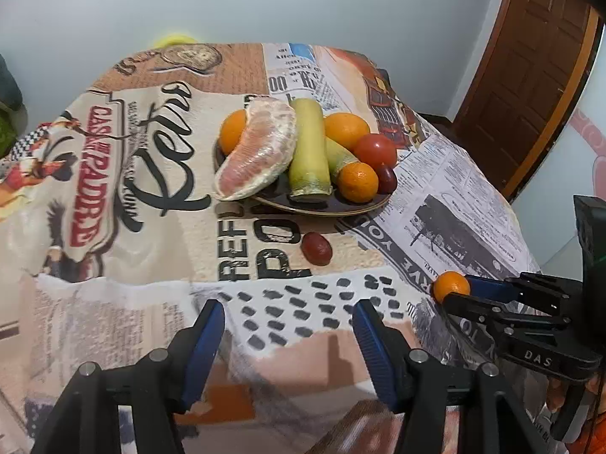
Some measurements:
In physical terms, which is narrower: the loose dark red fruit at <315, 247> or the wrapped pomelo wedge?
loose dark red fruit

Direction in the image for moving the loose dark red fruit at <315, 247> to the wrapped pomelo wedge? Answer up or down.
up

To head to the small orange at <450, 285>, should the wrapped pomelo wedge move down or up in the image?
down

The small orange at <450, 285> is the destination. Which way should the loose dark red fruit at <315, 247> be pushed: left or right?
right

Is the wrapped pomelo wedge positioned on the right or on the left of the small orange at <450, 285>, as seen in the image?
left

